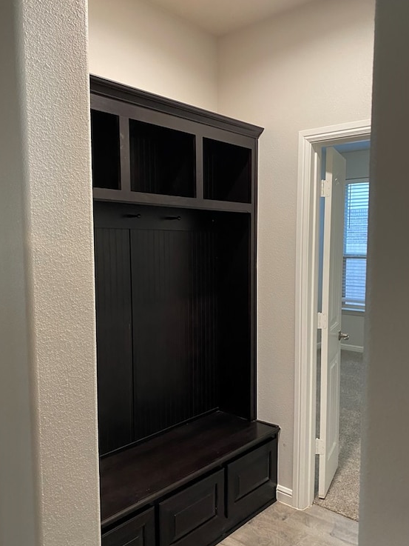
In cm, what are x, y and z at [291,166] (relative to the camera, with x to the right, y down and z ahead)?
(50, -62, 279)

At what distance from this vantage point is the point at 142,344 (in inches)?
104

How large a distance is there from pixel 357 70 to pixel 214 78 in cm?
95

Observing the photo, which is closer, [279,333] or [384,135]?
[384,135]

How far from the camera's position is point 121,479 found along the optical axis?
2265 millimetres

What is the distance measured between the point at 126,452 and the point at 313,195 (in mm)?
1767

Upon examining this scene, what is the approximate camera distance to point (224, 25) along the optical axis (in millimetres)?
2888

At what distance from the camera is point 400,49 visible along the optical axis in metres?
0.57

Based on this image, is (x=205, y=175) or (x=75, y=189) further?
(x=205, y=175)

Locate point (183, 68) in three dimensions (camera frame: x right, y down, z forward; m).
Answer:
(-0.13, -1.20, 2.84)

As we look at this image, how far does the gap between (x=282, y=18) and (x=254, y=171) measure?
0.85 m

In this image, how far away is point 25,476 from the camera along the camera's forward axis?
1.23m

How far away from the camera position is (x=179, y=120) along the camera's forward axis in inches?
95.5

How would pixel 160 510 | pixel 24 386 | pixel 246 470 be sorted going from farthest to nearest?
1. pixel 246 470
2. pixel 160 510
3. pixel 24 386

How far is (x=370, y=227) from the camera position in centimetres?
61

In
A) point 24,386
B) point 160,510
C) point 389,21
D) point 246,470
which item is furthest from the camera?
point 246,470

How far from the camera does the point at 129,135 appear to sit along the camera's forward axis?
2476 millimetres

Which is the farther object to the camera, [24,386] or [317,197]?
[317,197]

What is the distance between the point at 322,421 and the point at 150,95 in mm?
2113

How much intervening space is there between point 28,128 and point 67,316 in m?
0.47

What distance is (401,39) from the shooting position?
0.57 meters

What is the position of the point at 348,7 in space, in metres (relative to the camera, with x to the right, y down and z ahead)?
(0.74, -1.36, 2.48)

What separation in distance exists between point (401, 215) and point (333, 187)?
2.44 metres
